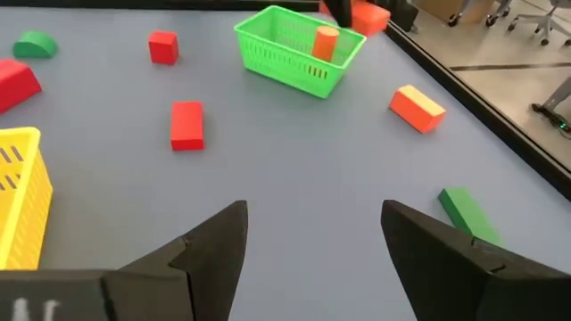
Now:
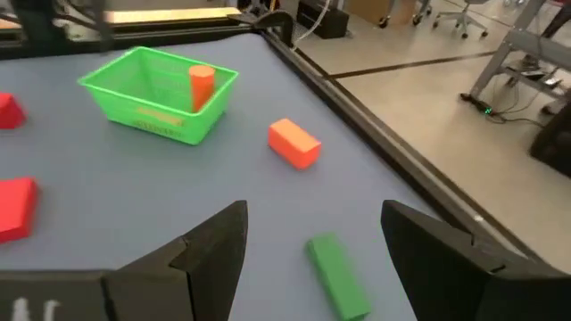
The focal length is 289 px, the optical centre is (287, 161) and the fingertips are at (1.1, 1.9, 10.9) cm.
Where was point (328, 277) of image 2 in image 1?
[465, 221]
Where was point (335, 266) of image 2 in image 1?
[474, 211]
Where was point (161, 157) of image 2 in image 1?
[295, 105]
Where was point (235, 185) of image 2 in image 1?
[368, 139]
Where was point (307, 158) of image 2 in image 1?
[432, 122]
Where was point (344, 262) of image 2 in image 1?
[483, 210]
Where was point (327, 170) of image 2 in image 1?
[449, 137]
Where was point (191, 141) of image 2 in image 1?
[322, 94]
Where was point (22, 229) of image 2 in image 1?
[201, 142]
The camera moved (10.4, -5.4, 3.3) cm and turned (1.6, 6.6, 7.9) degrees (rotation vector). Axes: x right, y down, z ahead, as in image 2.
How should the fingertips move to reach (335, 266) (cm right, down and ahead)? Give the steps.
Match in image 1: (474, 211)
Lens distortion: small
With the camera's turn undone = (474, 211) rotated by (-1.6, -6.6, -7.9) degrees = (436, 193)
Parallax in x = 436 - 335 = 101 px
Pixels from centre = 436 - 287 = 149 px
Depth = (focal length · move right - pixels from centre · move ahead) / parallax = (289 · 10.4 - 149 · 3.3) / 101 = (3005.6 - 491.7) / 101 = 2513.9 / 101 = 24.9 cm
Right of the camera = (x - centre x) · depth / focal length = (335 - 287) · 24.9 / 289 = 4.1 cm
Down from the camera = (y - centre y) · depth / focal length = (266 - 161) · 24.9 / 289 = 9.0 cm
Offset = (right, down, depth) - fingertips = (4.1, 9.0, 24.9) - (1.1, 1.9, 10.9) = (3.0, 7.1, 14.0) cm
Between the fingers? no
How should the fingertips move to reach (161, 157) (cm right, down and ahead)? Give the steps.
Match in image 1: (295, 105)
Lens distortion: small
With the camera's turn undone = (295, 105) rotated by (-1.6, -6.6, -7.9) degrees = (255, 115)
Parallax in x = 255 - 161 = 94 px
Pixels from centre = 255 - 287 = -32 px
Depth = (focal length · move right - pixels from centre · move ahead) / parallax = (289 · 10.4 - (-32) · 3.3) / 94 = (3005.6 - (-105.6)) / 94 = 3111.2 / 94 = 33.1 cm
Right of the camera = (x - centre x) · depth / focal length = (161 - 287) · 33.1 / 289 = -14.4 cm
Down from the camera = (y - centre y) · depth / focal length = (157 - 161) · 33.1 / 289 = -0.5 cm
Offset = (right, down, depth) - fingertips = (-14.4, -0.5, 33.1) - (1.1, 1.9, 10.9) = (-15.5, -2.4, 22.2) cm
Between the fingers? no
